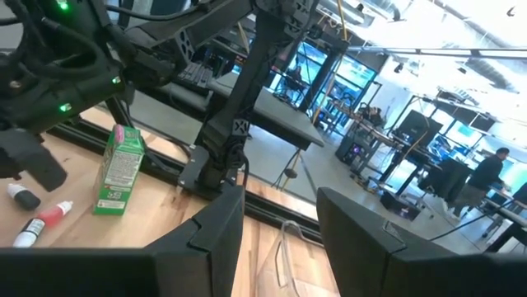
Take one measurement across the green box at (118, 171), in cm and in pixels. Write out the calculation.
Real size ≈ 13.6 cm
Opposite edges: (105, 214), (132, 128)
Apparent size = √((132 − 105)² + (214 − 128)²) = 90 px
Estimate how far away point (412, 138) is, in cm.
410.7
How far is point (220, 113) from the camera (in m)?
0.520
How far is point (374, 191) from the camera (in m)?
4.312
